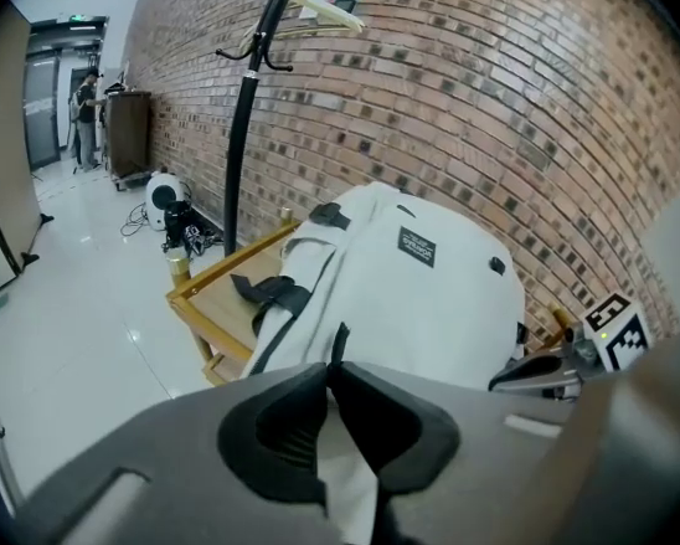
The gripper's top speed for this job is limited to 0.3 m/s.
**Is pixel (401, 109) or is the spot at (268, 349) the farther one from the camera? Return JSON.**
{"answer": "pixel (401, 109)"}

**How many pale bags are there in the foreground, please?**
Just one bag.

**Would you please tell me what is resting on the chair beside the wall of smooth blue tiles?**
The wall is actually brick rather than smooth blue tiles, and a pale bag is resting beside it.

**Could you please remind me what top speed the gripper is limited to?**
The gripper's top speed is limited to 0.3 m/s.

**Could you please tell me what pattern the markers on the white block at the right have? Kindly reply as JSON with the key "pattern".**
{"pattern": "black and white squares, like a fiducial tag"}

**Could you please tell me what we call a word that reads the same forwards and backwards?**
A word that reads the same forwards and backwards is called a palindrome.

